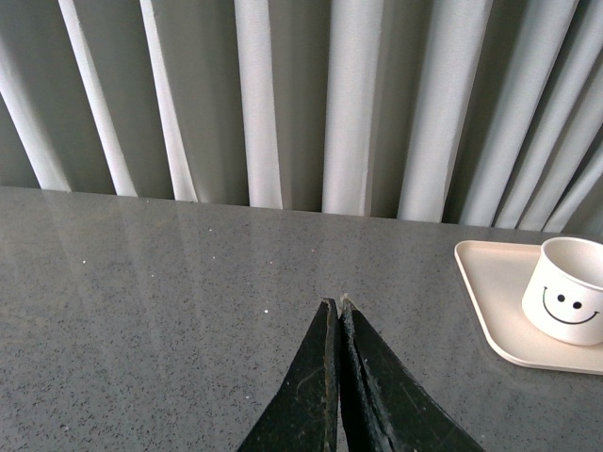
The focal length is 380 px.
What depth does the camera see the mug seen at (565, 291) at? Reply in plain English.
The estimated depth of the mug seen at (565, 291) from the camera is 37.6cm.

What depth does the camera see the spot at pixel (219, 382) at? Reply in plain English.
The estimated depth of the spot at pixel (219, 382) from the camera is 35.9cm.

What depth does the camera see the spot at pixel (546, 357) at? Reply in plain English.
The estimated depth of the spot at pixel (546, 357) from the camera is 39.0cm.

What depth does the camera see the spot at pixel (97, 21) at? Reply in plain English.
The estimated depth of the spot at pixel (97, 21) from the camera is 51.7cm.

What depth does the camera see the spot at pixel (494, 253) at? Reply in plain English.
The estimated depth of the spot at pixel (494, 253) from the camera is 55.3cm.

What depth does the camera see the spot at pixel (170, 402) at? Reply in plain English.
The estimated depth of the spot at pixel (170, 402) from the camera is 34.0cm.

